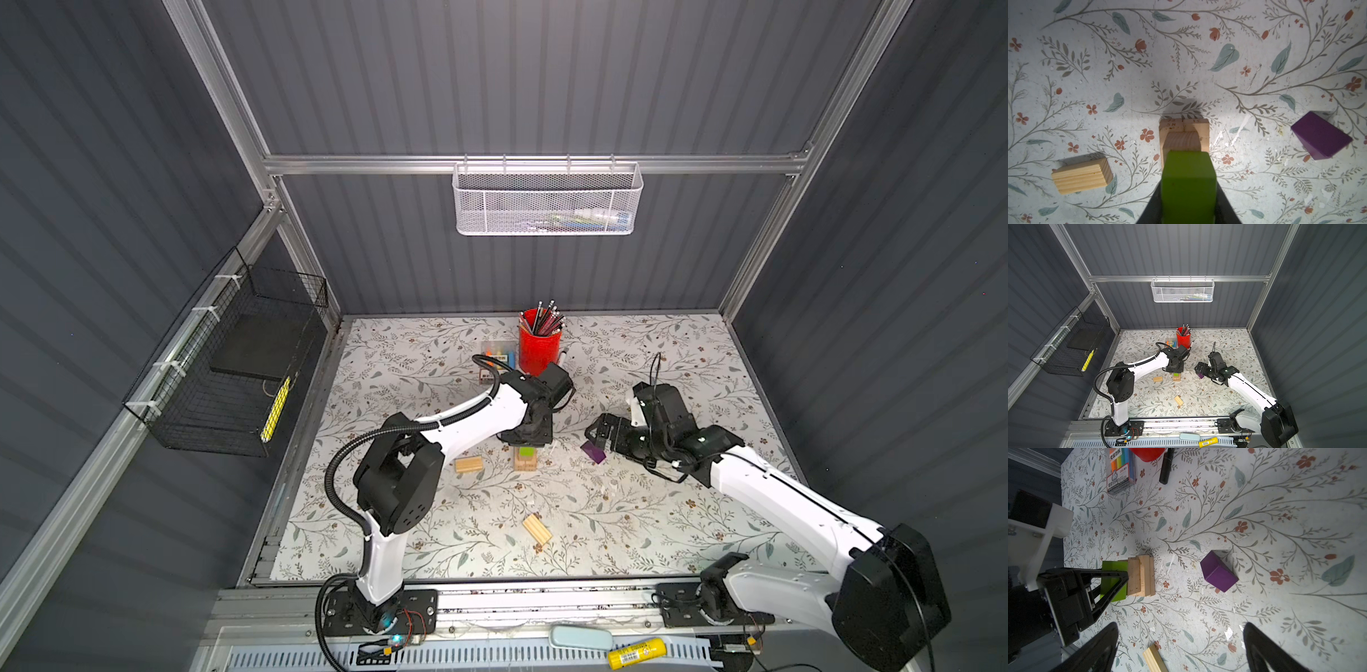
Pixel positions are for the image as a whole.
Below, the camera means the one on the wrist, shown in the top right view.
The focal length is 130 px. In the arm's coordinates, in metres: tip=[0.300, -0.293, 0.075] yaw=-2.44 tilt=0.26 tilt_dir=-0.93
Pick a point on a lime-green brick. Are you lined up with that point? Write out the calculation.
Lime-green brick: pixel (1188, 186)
Spot straight below the gripper: (1186, 185)
Error right in the image ≈ 0.000 m
Error up in the image ≈ 0.020 m
Image right, in the arm's axes = (cos(yaw), sin(yaw)) = (cos(-2.44), sin(-2.44)) = (-0.764, -0.645)
Image up, in the arm's axes = (-sin(yaw), cos(yaw)) = (0.645, -0.764)
Move = error right × image right + error up × image up = 0.000 × (-0.764, -0.645) + 0.020 × (0.645, -0.764) = (0.013, -0.015) m
New position = tip + move = (0.300, -0.293) + (0.013, -0.015) = (0.313, -0.308) m
Length of the move = √(0.013² + (-0.015)²) = 0.01985 m
Lined up (within 0.02 m)? 0.01985 < 0.02, so yes
